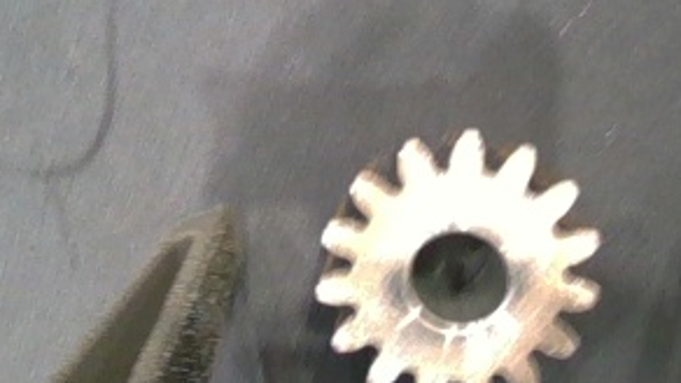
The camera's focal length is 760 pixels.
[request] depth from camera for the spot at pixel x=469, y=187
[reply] about 4.3 inches
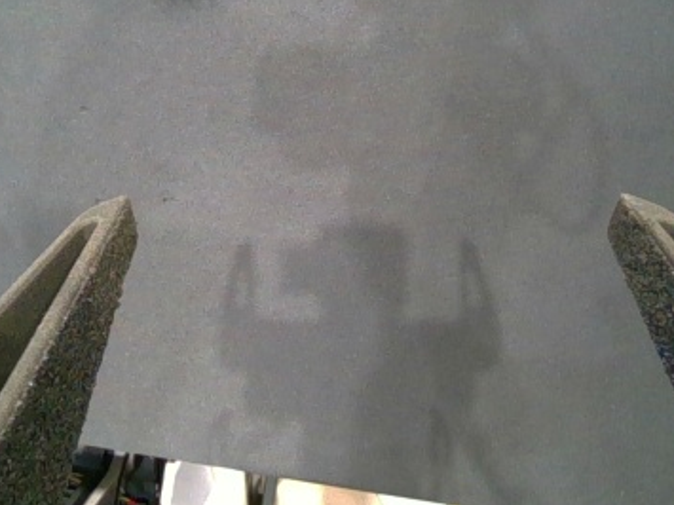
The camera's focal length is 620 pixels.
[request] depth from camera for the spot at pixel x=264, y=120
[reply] about 11.5 inches
